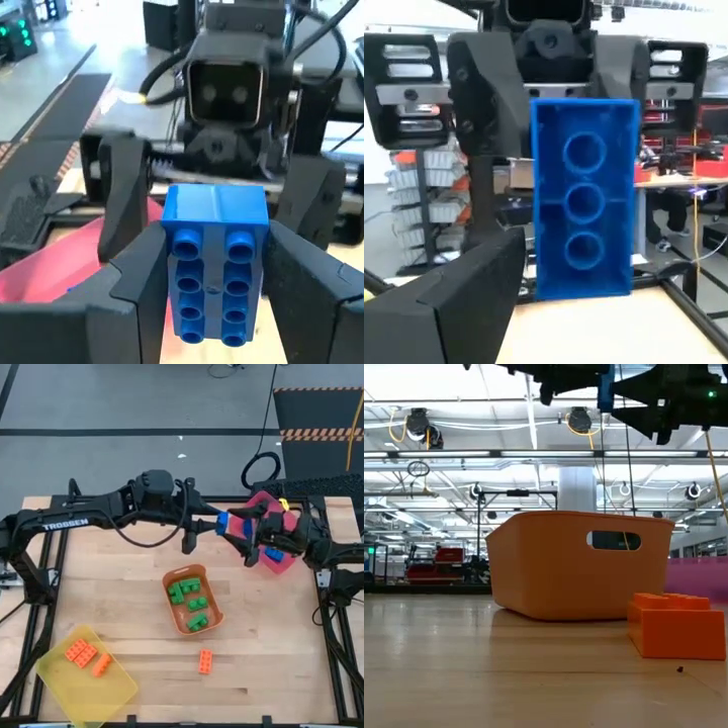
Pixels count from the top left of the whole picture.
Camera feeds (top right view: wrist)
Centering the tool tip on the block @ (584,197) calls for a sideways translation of 1.4 cm left.
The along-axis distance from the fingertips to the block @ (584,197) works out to 0.5 cm.
